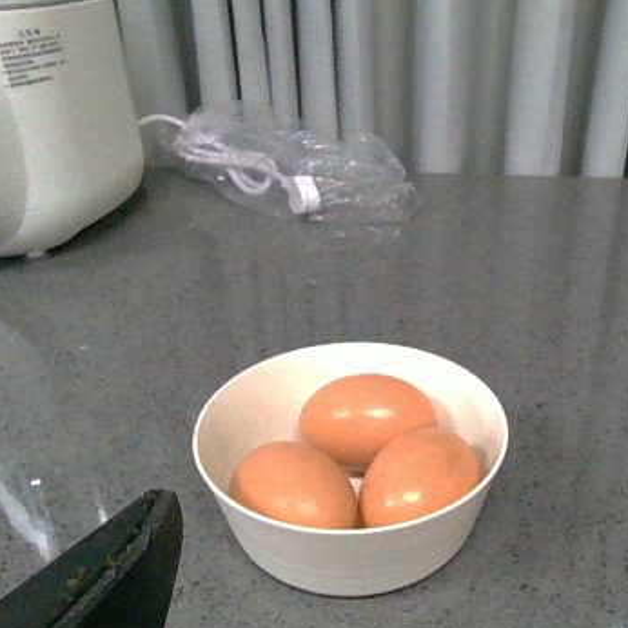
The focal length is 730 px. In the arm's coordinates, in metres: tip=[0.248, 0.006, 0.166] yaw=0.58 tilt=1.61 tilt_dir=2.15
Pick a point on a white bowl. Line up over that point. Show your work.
White bowl: pixel (351, 536)
Spot straight below the gripper: below the picture
Offset right in the picture: about -0.027 m
Offset up in the picture: about 0.096 m
Picture right, in the arm's axes = (cos(yaw), sin(yaw)) = (cos(0.58), sin(0.58)) = (0.836, 0.548)
Picture up, in the arm's axes = (-sin(yaw), cos(yaw)) = (-0.548, 0.836)
Move = offset right * picture right + offset up * picture up = -0.027 * (0.836, 0.548) + 0.096 * (-0.548, 0.836) = (-0.075, 0.065) m
New position = tip + move = (0.248, 0.006) + (-0.075, 0.065) = (0.173, 0.071) m
Length of the move = sqrt((-0.075)^2 + 0.065^2) = 0.099 m
Lined up before moving (within 0.02 m)? 0.099 >= 0.02, so no
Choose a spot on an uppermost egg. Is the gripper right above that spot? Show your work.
Uppermost egg: pixel (365, 420)
Spot straight below the gripper: below the picture
Offset right in the picture: about -0.026 m
Offset up in the picture: about 0.169 m
Picture right, in the arm's axes = (cos(yaw), sin(yaw)) = (cos(0.58), sin(0.58)) = (0.836, 0.548)
Picture up, in the arm's axes = (-sin(yaw), cos(yaw)) = (-0.548, 0.836)
Move = offset right * picture right + offset up * picture up = -0.026 * (0.836, 0.548) + 0.169 * (-0.548, 0.836) = (-0.114, 0.127) m
New position = tip + move = (0.248, 0.006) + (-0.114, 0.127) = (0.134, 0.133) m
Length of the move = sqrt((-0.114)^2 + 0.127^2) = 0.171 m
Lined up (within 0.02 m)? 0.171 >= 0.02, so no
